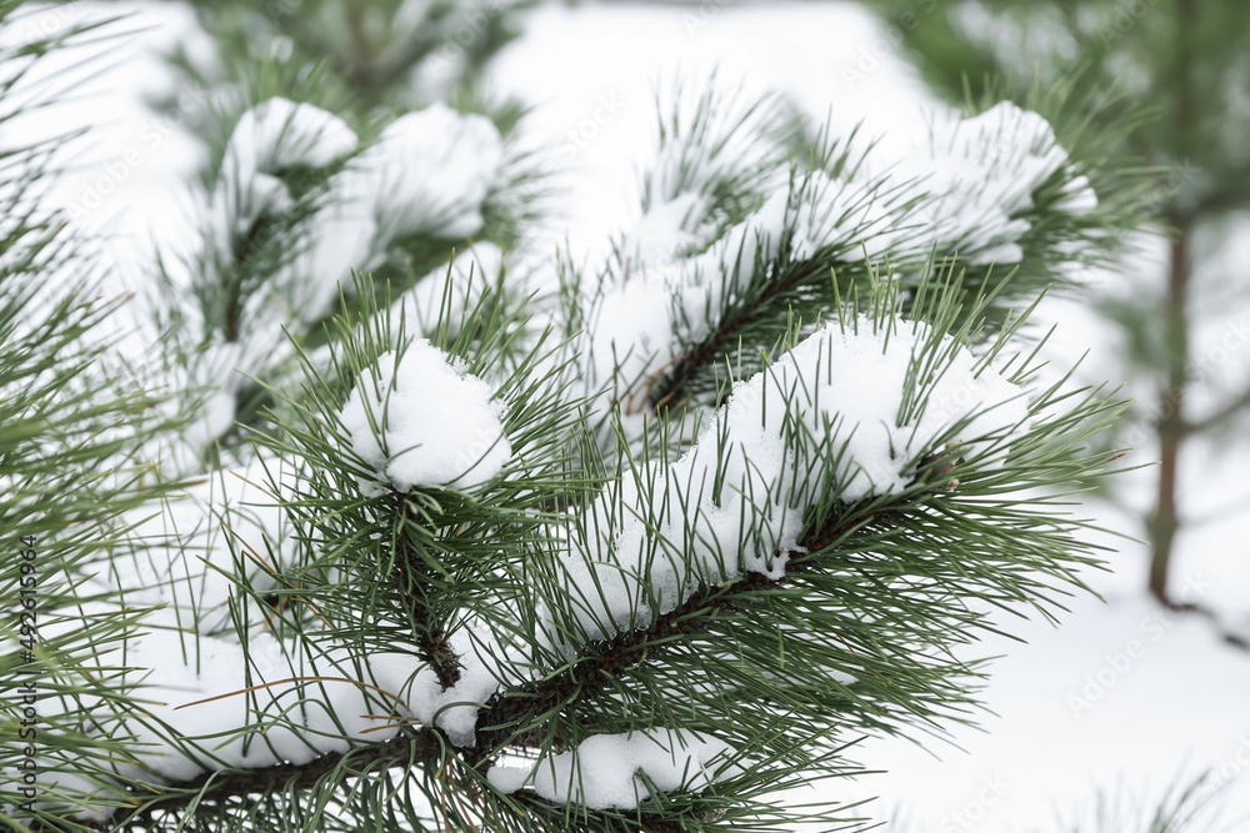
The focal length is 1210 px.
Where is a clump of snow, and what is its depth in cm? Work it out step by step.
Position in the image: (778, 468)
Endpoints: (553, 637), (969, 352)
Span in the image = sqrt((969 - 553)^2 + (637 - 352)^2) = 504 px
True span ≈ 22.1 cm
Depth = focal length * true span / span in the image = 1210 * 22.1 / 504 = 53.1 cm
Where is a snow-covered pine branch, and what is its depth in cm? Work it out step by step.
Position in the image: (818, 239)
Endpoints: (585, 302), (1076, 171)
Span in the image = sqrt((1076 - 585)^2 + (302 - 171)^2) = 508 px
True span ≈ 31.8 cm
Depth = focal length * true span / span in the image = 1210 * 31.8 / 508 = 75.7 cm
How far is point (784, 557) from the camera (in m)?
0.540
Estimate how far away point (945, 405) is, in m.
0.507
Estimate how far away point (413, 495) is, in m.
0.521
